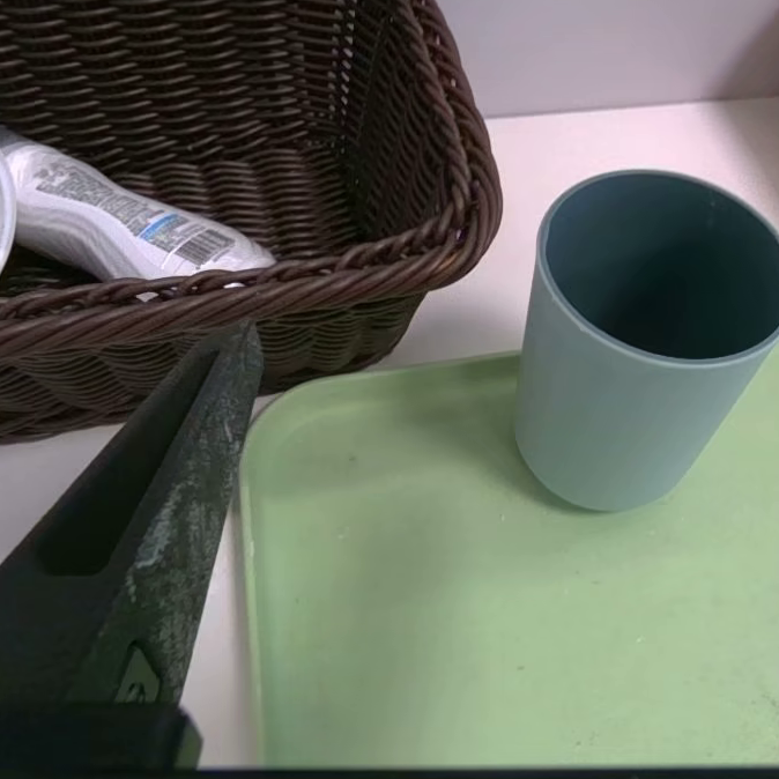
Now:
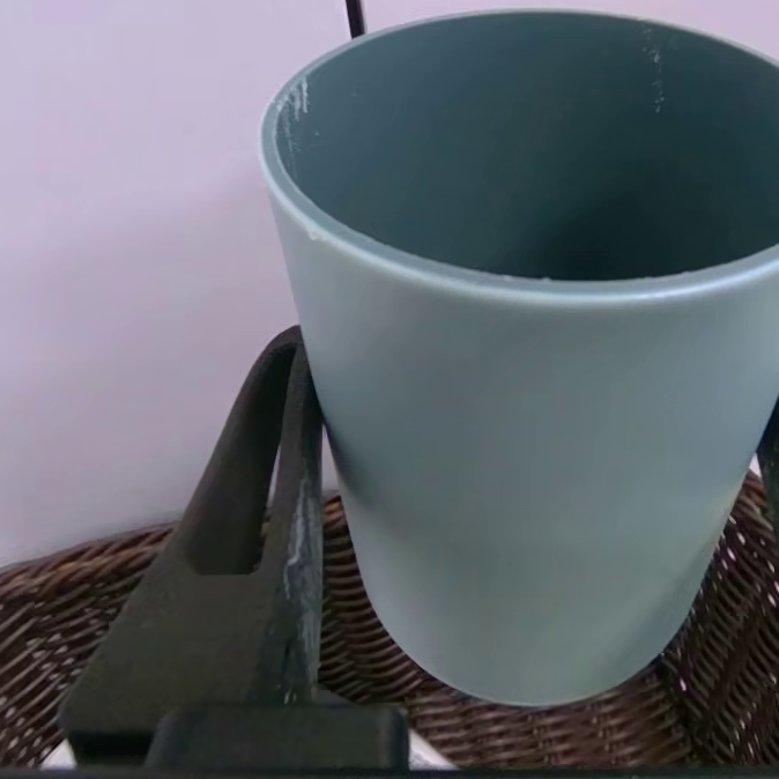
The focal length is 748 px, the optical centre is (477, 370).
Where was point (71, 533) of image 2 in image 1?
out of view
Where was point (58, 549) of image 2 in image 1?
out of view
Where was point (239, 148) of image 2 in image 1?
out of view
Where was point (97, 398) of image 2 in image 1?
out of view
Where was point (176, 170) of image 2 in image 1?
out of view
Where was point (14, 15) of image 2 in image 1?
out of view
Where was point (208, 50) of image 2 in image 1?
out of view
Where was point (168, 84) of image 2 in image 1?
out of view
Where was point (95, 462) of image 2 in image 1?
out of view
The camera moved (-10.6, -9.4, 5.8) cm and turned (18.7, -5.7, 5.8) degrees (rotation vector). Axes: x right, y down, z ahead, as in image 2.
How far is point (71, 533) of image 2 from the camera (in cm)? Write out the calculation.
Match in image 1: out of view, so can't triangulate
Depth by eye: about 26.1 cm
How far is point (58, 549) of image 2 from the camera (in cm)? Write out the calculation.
Match in image 1: out of view, so can't triangulate
Depth by eye: about 26.4 cm
